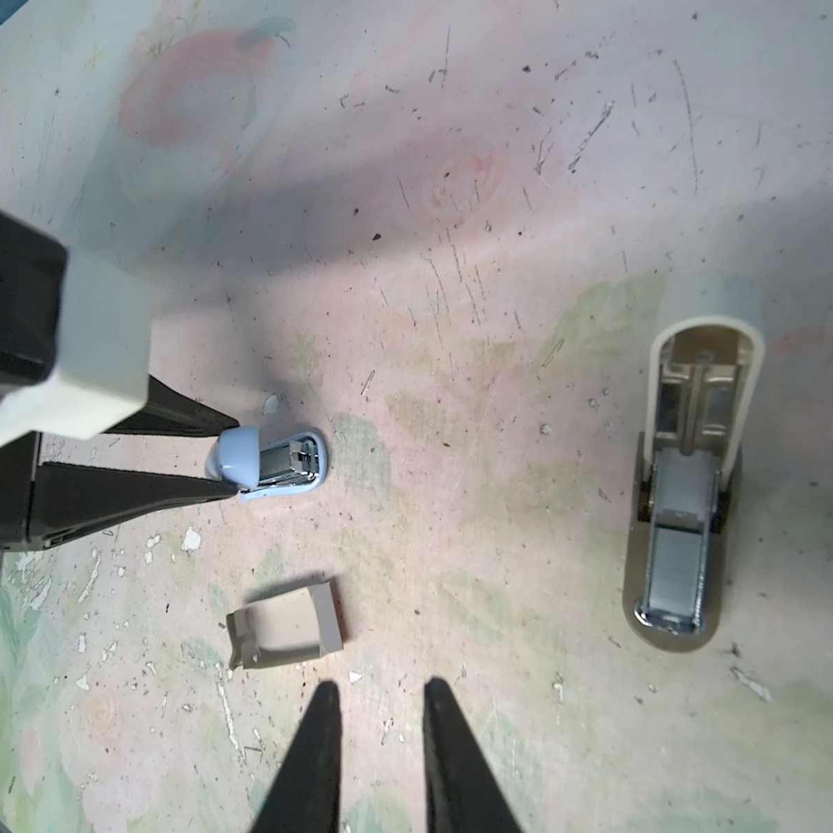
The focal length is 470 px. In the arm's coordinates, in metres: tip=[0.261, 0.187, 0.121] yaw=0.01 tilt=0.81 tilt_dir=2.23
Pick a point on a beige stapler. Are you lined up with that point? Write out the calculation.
Beige stapler: at (681, 490)
Where the gripper would land if lowered straight down: (517, 610)
Gap right in the image ≈ 0.057 m
Gap up in the image ≈ 0.042 m
Image right, in the arm's axes = (cos(yaw), sin(yaw)) = (cos(0.01), sin(0.01)) = (1.000, 0.010)
Image up, in the arm's axes = (-sin(yaw), cos(yaw)) = (-0.010, 1.000)
Move = gap right · image right + gap up · image up = 0.057 · (1.000, 0.010) + 0.042 · (-0.010, 1.000) = (0.057, 0.043) m
Goal = tip + move = (0.261, 0.187) + (0.057, 0.043) = (0.318, 0.230) m
Distance to move = √(0.057² + 0.043²) = 0.071 m
Lined up (within 0.02 m)? 0.071 ≥ 0.02, so no
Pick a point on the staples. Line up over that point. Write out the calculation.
Staples: at (674, 570)
Where the gripper would land if lowered straight down: (517, 610)
Gap right in the image ≈ 0.053 m
Gap up in the image ≈ 0.018 m
Image right, in the arm's axes = (cos(yaw), sin(yaw)) = (cos(0.01), sin(0.01)) = (1.000, 0.010)
Image up, in the arm's axes = (-sin(yaw), cos(yaw)) = (-0.010, 1.000)
Move = gap right · image right + gap up · image up = 0.053 · (1.000, 0.010) + 0.018 · (-0.010, 1.000) = (0.053, 0.019) m
Goal = tip + move = (0.261, 0.187) + (0.053, 0.019) = (0.314, 0.206) m
Distance to move = √(0.053² + 0.019²) = 0.056 m
Lined up before moving (within 0.02 m)? 0.056 ≥ 0.02, so no
